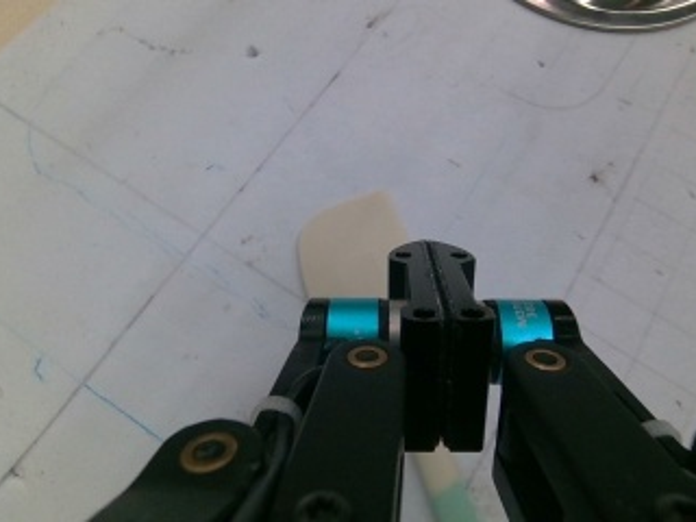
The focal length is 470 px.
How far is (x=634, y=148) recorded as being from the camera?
0.612 feet

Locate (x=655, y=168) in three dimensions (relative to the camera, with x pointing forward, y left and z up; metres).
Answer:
(0.183, -0.125, 0.038)

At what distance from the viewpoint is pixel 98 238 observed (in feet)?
0.61

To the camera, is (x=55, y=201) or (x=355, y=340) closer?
(x=355, y=340)

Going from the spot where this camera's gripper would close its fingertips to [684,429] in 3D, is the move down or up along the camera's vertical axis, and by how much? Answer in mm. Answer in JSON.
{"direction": "down", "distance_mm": 50}

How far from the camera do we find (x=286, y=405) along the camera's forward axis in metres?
0.06

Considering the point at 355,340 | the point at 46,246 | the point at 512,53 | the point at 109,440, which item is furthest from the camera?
the point at 512,53

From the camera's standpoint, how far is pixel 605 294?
168mm

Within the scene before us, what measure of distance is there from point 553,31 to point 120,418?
0.771 feet

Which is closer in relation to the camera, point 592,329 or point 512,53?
point 592,329

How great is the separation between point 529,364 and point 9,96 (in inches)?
9.29

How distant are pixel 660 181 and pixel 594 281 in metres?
0.05

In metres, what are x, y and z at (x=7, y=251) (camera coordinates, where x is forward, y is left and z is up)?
(0.185, 0.127, 0.004)

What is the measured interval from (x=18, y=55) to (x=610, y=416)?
0.855 ft

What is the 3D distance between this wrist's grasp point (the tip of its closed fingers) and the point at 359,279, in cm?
6.2

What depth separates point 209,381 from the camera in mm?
165

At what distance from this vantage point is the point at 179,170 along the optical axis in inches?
7.58

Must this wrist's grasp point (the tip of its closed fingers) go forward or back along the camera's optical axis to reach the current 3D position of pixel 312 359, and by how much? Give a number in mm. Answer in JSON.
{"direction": "back", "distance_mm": 40}

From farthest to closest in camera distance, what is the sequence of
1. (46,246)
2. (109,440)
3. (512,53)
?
1. (512,53)
2. (46,246)
3. (109,440)

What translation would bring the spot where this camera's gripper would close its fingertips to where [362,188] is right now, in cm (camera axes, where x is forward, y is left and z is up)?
(7.4, 1.2, 3.6)

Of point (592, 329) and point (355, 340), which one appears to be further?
point (592, 329)

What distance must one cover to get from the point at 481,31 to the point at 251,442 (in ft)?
0.69

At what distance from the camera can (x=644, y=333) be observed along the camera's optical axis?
0.16 metres

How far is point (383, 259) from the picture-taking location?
17.6 cm

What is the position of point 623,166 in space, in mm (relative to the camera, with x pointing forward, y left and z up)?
(184, -112, 39)

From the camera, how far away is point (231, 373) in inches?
6.53

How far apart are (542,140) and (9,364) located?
8.49 inches
